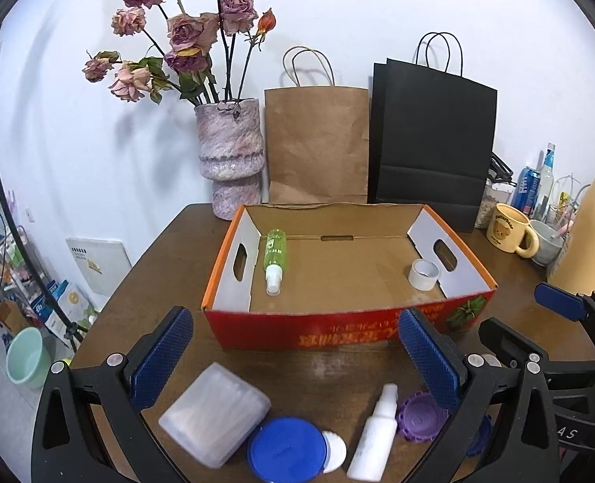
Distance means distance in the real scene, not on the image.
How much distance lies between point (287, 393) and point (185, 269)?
9.84 inches

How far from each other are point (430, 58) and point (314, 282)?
1.718 feet

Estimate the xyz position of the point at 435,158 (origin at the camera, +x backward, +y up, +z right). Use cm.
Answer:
(-38.1, 15.2, 25.6)

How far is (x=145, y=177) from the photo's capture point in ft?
1.811

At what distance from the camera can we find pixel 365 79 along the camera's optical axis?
0.403 meters

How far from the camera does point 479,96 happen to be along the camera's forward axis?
298mm

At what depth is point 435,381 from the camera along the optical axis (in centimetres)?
6.6

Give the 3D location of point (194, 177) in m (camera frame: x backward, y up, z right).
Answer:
(-0.548, 0.157, -0.254)

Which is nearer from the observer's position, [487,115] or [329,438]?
[329,438]

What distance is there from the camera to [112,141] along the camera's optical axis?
492mm

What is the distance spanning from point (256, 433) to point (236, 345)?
101mm

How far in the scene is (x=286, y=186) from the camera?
0.490m

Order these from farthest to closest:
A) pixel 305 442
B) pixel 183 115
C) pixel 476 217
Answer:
pixel 183 115 > pixel 476 217 > pixel 305 442

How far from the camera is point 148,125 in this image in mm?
475

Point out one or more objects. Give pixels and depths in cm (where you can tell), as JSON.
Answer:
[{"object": "blue lid", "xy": [286, 452]}, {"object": "clear box", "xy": [213, 411]}, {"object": "white spray bottle", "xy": [374, 436], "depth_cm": 14.0}, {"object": "purple lid", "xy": [418, 415], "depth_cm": 15.9}]

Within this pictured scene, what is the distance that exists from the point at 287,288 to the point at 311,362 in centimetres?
11.4

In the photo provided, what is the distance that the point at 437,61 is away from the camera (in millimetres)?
353

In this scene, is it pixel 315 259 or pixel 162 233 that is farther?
pixel 162 233
